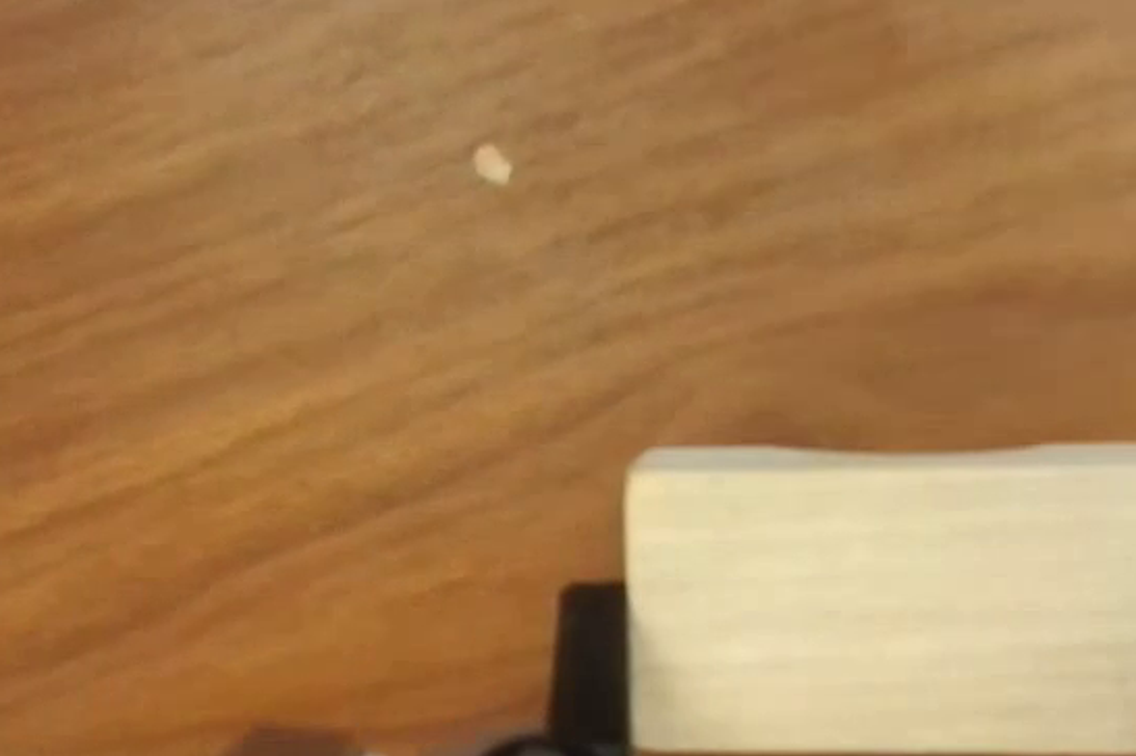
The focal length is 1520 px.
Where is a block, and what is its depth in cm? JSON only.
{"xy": [891, 601], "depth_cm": 15.7}
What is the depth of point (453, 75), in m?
0.202
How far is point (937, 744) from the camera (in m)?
0.158
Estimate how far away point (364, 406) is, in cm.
20.6
